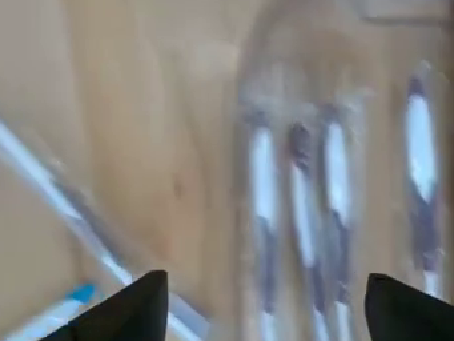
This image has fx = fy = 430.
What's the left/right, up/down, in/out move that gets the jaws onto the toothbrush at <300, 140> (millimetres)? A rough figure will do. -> 32 mm right; 8 mm up; 156 mm forward.
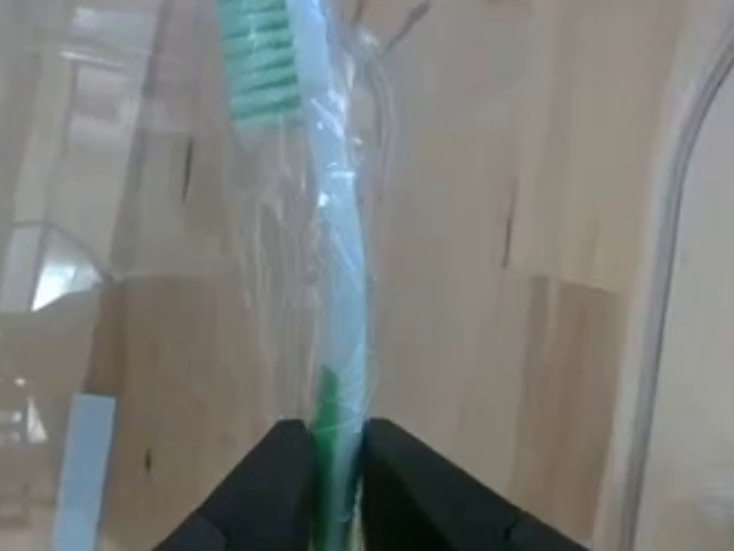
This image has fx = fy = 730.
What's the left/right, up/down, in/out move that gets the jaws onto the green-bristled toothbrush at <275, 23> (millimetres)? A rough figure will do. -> 11 mm left; 62 mm up; 46 mm forward.
